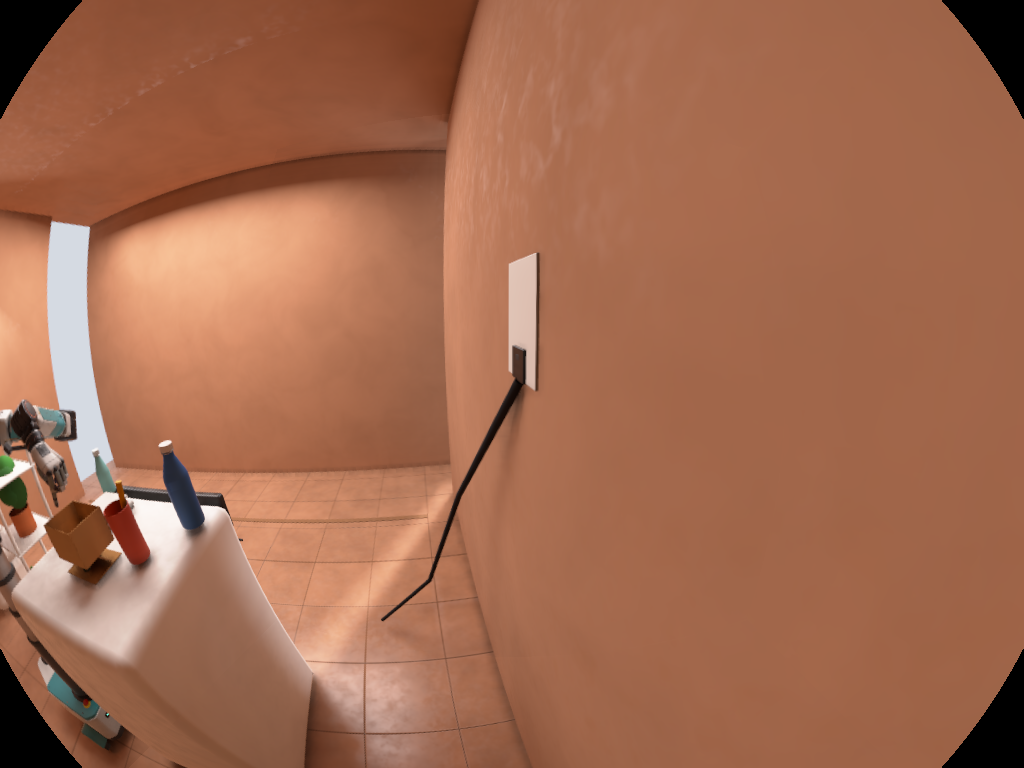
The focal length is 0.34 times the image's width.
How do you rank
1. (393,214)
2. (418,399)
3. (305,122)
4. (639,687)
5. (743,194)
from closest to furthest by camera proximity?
(743,194), (639,687), (305,122), (393,214), (418,399)

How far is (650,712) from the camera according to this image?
0.615 feet

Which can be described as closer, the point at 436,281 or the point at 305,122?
the point at 305,122

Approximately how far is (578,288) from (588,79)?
0.711 feet

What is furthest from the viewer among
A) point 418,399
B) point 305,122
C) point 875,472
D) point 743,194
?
point 418,399

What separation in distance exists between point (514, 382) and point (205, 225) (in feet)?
10.324

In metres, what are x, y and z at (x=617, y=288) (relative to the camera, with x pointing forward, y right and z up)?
(0.254, 0.082, 0.074)

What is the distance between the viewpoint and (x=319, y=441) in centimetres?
253.8

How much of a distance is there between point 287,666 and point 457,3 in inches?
97.85

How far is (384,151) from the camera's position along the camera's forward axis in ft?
7.070

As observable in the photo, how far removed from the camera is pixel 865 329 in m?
0.079

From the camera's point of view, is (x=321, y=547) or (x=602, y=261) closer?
(x=602, y=261)

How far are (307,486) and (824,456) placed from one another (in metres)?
2.945

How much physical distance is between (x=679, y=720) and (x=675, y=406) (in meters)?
0.248

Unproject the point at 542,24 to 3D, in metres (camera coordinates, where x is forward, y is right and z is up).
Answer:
(0.301, 0.043, 0.510)

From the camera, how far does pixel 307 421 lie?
8.127 ft

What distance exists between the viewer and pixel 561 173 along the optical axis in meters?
0.326

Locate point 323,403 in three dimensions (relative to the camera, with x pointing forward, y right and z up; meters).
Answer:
(2.485, -1.501, -0.155)

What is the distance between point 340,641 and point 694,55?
1.834 m

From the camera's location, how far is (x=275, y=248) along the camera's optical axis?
2.108 metres

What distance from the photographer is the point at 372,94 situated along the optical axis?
1.360m

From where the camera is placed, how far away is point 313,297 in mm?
2289

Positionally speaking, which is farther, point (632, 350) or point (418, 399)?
point (418, 399)
